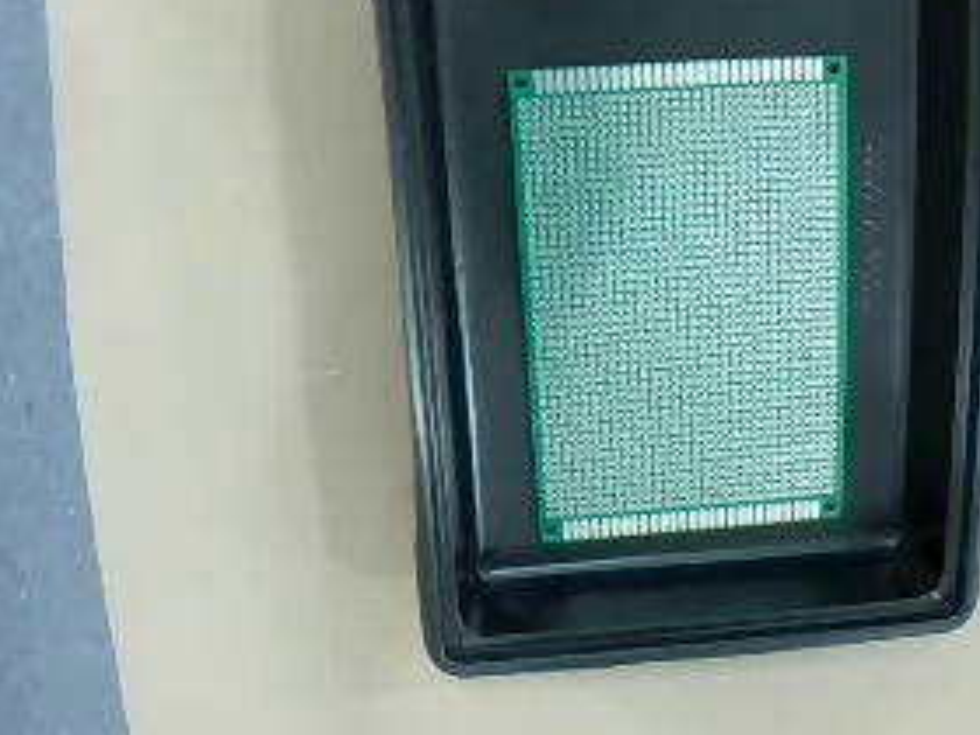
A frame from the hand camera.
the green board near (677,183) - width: 7.8 centimetres
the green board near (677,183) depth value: 29.0 centimetres
